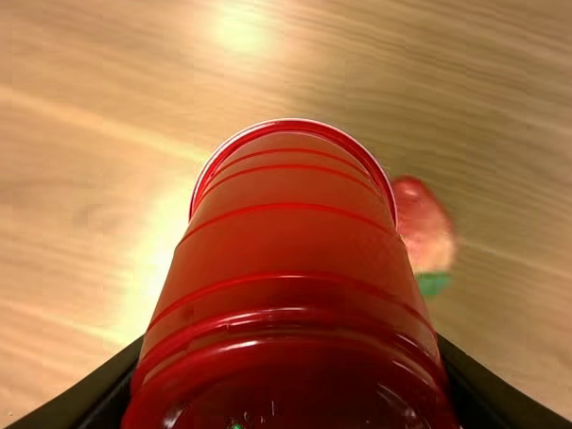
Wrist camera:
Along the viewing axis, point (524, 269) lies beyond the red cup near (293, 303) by 0.24 m.
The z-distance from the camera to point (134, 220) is 0.29 m.
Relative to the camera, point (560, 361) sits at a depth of 0.31 m.
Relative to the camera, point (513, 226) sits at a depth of 0.30 m.
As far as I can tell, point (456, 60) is 0.28 m from the camera.
